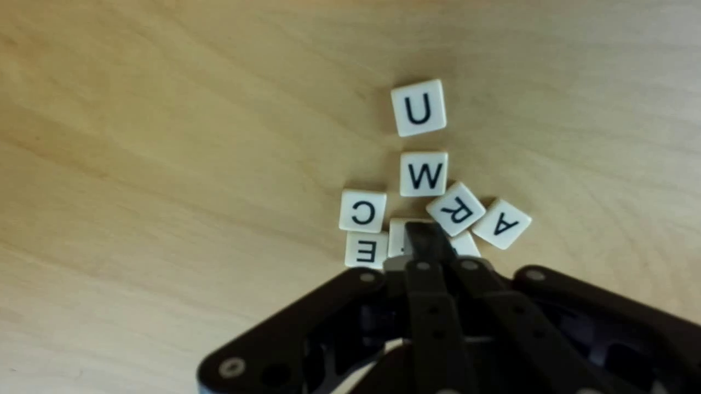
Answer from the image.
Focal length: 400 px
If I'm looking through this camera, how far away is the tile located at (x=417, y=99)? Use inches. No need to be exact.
I'd estimate 6 in.
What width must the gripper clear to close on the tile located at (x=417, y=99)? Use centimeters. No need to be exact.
2 cm wide.
